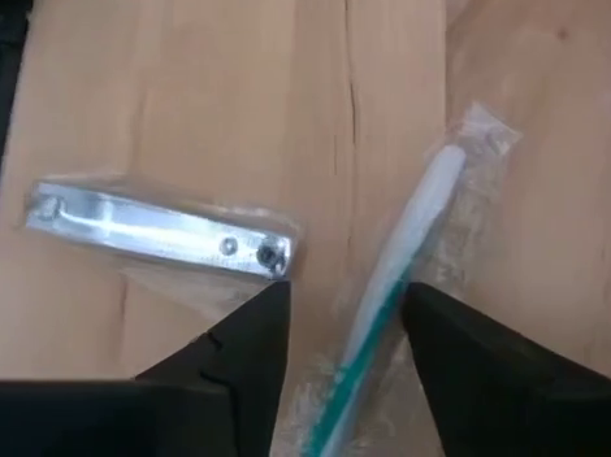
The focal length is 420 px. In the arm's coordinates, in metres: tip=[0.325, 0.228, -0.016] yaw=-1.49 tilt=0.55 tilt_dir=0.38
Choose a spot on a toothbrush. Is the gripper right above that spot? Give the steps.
Toothbrush: pixel (428, 203)
Spot straight below the gripper: (359, 297)
Gap right in the image ≈ 0.018 m
Gap up in the image ≈ 0.022 m
Image right, in the arm's axes = (cos(yaw), sin(yaw)) = (cos(-1.49), sin(-1.49)) = (0.081, -0.997)
Image up, in the arm's axes = (-sin(yaw), cos(yaw)) = (0.997, 0.081)
Move = gap right × image right + gap up × image up = 0.018 × (0.081, -0.997) + 0.022 × (0.997, 0.081) = (0.023, -0.016) m
Goal = tip + move = (0.325, 0.228) + (0.023, -0.016) = (0.348, 0.212) m
Length of the move = √(0.023² + (-0.016)²) = 0.028 m
Lined up (within 0.02 m)? 0.028 ≥ 0.02, so no
